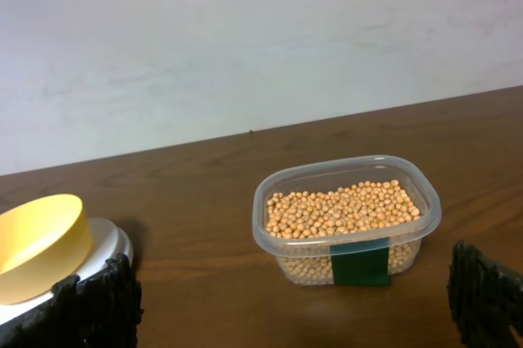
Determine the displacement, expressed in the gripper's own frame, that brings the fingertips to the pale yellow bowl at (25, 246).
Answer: left by 28.1 cm, then down by 14.1 cm, then forward by 19.7 cm
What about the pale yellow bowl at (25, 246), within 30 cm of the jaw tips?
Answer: nope
